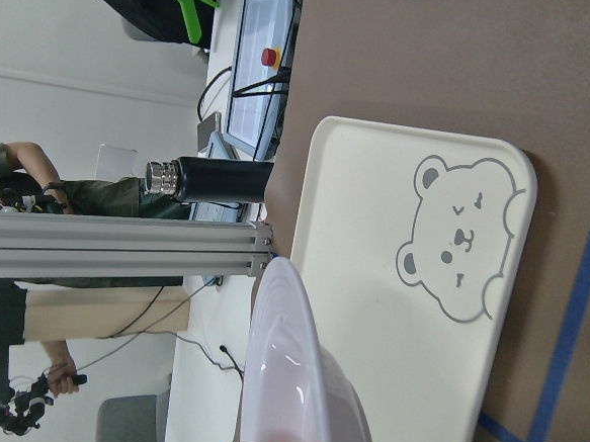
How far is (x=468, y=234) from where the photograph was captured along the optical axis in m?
0.310

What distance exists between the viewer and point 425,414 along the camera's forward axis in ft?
1.093

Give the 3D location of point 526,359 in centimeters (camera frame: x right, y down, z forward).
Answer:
(13.2, 7.9, 26.8)

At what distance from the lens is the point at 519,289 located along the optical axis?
0.276m

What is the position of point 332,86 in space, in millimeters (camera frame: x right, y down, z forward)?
(37, -133, 466)

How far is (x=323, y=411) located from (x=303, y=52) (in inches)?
18.10

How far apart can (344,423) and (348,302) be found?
10.91 inches

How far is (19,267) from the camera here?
0.470 metres

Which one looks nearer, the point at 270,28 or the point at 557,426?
the point at 557,426

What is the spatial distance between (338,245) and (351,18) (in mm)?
214

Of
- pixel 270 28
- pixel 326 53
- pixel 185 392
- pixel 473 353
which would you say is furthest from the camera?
pixel 185 392

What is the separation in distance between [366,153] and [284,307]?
0.770 feet

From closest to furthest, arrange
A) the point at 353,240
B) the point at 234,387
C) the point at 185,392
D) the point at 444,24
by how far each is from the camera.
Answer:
the point at 444,24
the point at 353,240
the point at 234,387
the point at 185,392

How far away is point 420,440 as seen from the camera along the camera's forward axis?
1.100 feet

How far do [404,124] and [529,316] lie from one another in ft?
0.567

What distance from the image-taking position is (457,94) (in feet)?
1.071

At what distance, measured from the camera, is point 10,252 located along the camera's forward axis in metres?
0.463

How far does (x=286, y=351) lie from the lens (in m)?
0.214

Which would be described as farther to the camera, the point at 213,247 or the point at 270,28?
the point at 270,28

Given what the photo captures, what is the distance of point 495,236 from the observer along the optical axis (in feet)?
0.955

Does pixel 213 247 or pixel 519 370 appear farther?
pixel 213 247

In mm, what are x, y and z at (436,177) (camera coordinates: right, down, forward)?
(101, -31, 337)

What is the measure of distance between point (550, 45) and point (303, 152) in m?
0.280
